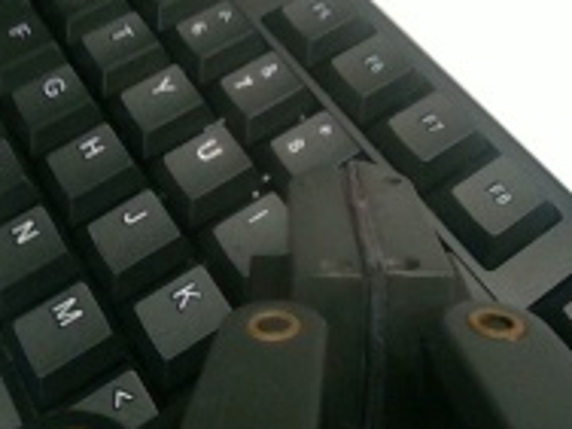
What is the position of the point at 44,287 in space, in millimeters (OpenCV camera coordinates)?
(-44, 13, 120)

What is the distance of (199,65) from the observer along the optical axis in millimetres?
140

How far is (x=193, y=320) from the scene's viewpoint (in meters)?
0.114

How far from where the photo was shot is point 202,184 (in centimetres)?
12.6

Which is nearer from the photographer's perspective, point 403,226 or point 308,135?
point 403,226

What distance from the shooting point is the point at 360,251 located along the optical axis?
0.262ft

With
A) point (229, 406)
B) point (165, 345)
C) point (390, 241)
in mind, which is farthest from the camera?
point (165, 345)

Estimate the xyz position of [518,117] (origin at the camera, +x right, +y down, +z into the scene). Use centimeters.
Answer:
(5.6, -2.4, 15.9)

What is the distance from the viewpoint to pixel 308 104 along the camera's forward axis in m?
0.136

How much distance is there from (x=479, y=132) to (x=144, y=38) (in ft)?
0.243

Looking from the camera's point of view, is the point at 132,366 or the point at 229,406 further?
the point at 132,366

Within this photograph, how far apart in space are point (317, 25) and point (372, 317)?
0.281 ft

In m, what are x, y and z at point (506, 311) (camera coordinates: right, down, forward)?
(0.023, 0.010, 0.071)

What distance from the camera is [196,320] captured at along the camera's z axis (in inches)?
4.51

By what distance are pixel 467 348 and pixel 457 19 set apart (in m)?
0.129

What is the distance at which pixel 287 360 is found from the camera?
0.209 feet

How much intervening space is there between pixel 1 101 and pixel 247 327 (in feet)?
0.328

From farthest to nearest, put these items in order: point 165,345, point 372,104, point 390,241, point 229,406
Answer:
point 372,104 → point 165,345 → point 390,241 → point 229,406

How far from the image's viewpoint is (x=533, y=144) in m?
0.155

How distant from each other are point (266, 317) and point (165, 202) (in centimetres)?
6.5

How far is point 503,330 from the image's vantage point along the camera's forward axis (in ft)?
0.224

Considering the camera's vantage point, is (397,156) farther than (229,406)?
Yes

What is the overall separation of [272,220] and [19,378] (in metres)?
0.052
